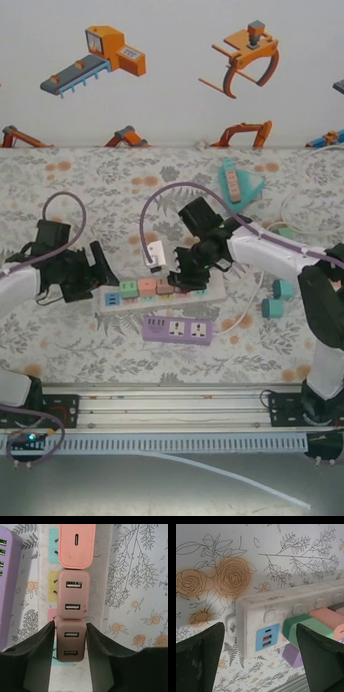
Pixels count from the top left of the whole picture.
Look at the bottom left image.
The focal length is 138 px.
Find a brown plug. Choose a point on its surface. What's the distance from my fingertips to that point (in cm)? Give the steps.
Where the fingertips would meet: at (70, 625), depth ≈ 14.9 cm
Brown plug: at (71, 646), depth ≈ 12.2 cm
Ahead = object depth - fingertip depth = 12.2 - 14.9 = -2.7 cm
Right of the fingertips ≈ 0.1 cm
Down from the fingertips ≈ 1.6 cm
Straight-line distance = sqrt(ahead^2 + right^2 + down^2) = sqrt((-2.7)^2 + 0.1^2 + 1.6^2) = 3.1 cm
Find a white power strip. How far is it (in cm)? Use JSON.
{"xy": [103, 569], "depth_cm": 15.2}
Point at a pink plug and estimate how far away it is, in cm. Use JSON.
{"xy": [70, 595], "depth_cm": 11.0}
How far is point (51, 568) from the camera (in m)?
0.148
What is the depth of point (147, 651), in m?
0.034
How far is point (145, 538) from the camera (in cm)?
17.3
